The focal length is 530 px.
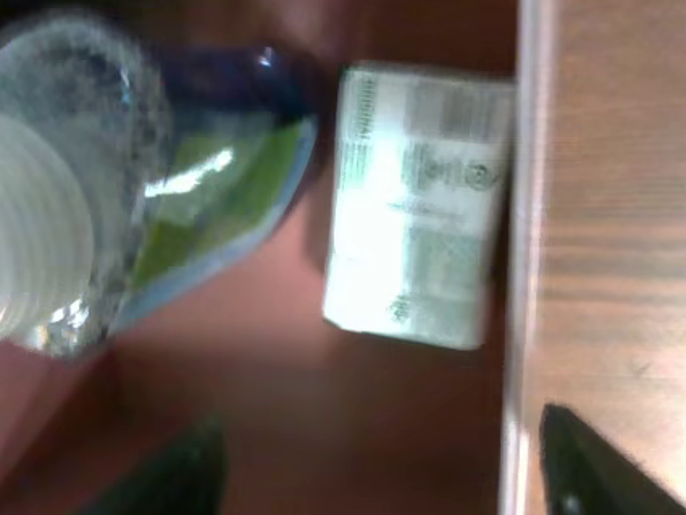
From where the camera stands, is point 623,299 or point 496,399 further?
point 496,399

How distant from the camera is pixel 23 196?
100 millimetres

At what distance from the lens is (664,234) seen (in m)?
0.167

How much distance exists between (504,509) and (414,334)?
6.9 centimetres

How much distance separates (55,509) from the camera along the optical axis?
8.19 inches

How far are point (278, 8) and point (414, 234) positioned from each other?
0.095m

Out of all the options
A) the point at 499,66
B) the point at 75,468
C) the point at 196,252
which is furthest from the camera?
the point at 75,468

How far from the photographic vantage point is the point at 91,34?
107 mm

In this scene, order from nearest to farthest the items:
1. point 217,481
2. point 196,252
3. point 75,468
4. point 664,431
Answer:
point 217,481 → point 196,252 → point 664,431 → point 75,468

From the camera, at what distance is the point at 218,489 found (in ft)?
0.305

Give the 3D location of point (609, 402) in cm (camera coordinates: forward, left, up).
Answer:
(19.1, -10.0, -5.4)

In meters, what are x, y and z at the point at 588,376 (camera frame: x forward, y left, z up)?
(0.191, -0.092, -0.044)

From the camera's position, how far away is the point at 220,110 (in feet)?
0.427

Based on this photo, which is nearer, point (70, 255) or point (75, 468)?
point (70, 255)

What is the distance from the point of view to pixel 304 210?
0.207m

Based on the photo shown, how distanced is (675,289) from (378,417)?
0.408ft

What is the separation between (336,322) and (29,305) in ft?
0.332

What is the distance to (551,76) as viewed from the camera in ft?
0.538

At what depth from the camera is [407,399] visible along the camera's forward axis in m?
0.217

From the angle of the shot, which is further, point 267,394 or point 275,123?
point 267,394

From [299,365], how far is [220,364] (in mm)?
40

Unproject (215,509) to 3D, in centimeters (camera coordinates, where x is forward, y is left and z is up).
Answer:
(9.2, 2.2, -4.3)

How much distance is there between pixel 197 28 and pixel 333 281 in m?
0.109
